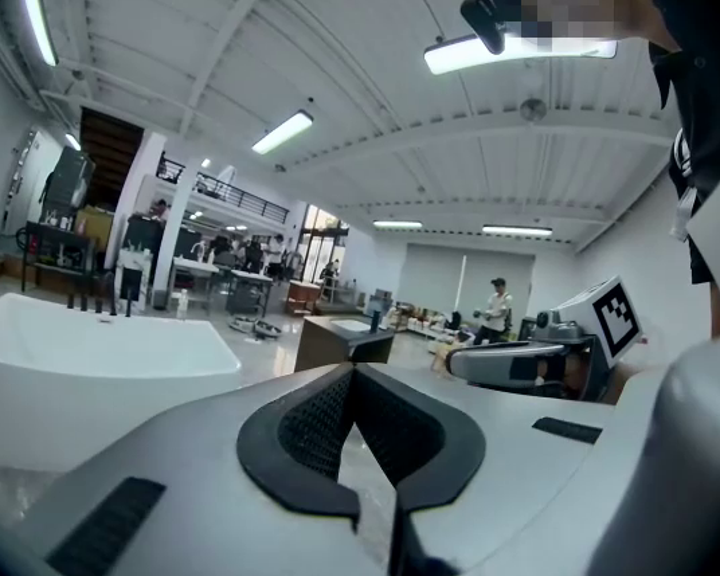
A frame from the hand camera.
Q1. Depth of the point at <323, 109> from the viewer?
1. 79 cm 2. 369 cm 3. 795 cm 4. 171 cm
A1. 4.

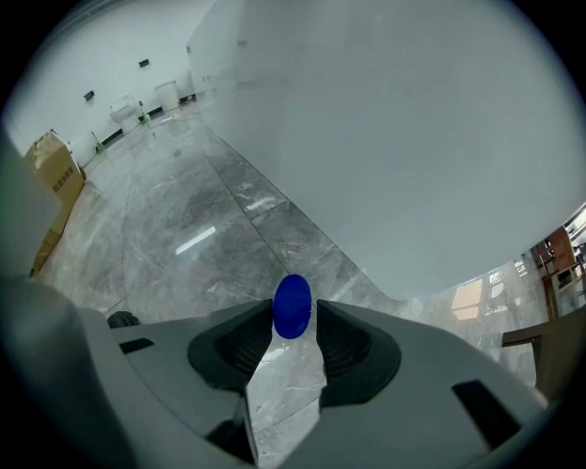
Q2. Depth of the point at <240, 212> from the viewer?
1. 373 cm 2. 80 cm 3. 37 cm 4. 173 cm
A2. 3.

